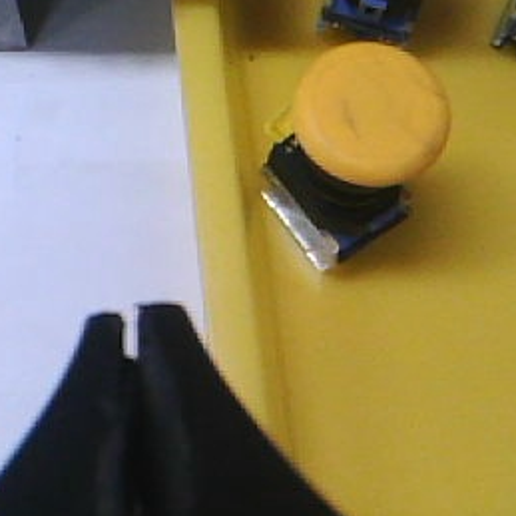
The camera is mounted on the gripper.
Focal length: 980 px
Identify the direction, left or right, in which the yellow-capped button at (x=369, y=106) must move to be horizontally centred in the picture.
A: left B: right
A: left

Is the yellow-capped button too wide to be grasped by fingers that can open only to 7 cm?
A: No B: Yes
A: No

